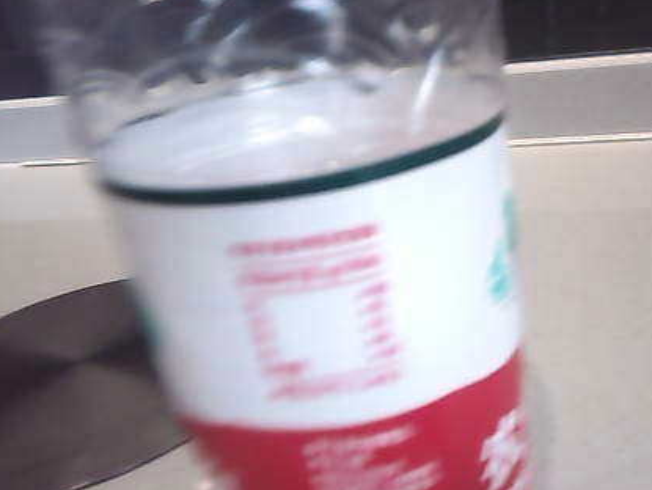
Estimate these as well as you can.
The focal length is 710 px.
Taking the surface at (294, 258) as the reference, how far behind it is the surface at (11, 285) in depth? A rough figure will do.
33 cm.
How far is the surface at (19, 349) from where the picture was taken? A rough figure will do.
35 cm.
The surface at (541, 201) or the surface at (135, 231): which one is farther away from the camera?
The surface at (541, 201).
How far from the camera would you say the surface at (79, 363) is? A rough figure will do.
32 cm.
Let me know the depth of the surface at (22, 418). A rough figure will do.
29 cm.
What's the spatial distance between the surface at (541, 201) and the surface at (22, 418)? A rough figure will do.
28 cm.
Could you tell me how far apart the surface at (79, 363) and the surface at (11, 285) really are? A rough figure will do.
13 cm.
